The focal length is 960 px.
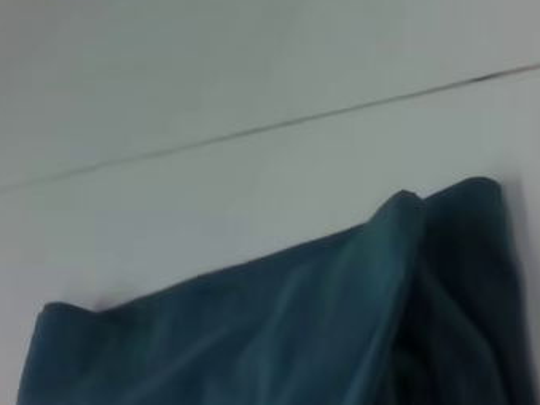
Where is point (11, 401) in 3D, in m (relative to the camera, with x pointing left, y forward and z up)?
(0.149, 0.559, -0.114)

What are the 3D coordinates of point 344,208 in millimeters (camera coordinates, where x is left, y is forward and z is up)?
(-36, 471, -3)

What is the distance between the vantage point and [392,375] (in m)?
0.37

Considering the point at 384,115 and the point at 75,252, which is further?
the point at 75,252

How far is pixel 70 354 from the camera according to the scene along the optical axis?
512 millimetres

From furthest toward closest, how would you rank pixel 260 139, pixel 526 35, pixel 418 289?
1. pixel 260 139
2. pixel 526 35
3. pixel 418 289

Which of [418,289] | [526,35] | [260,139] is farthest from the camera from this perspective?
[260,139]

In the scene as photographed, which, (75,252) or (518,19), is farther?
(75,252)

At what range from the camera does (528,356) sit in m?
0.38

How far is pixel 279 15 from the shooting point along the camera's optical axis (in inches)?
22.32

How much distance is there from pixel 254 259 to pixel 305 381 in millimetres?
109

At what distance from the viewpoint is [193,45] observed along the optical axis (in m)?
0.61

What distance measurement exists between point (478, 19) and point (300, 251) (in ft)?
0.47

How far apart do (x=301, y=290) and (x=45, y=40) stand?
37.2 cm

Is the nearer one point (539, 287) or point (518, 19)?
point (539, 287)

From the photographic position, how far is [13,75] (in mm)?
736

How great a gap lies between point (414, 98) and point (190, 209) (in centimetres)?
14.3

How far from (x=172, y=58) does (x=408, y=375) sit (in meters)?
0.31

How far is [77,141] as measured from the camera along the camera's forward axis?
640mm

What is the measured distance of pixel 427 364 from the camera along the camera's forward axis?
37.6 cm

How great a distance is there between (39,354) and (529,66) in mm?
288

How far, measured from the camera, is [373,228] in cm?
42.8

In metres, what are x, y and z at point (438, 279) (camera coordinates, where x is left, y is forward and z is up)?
(-0.067, 0.397, -0.031)
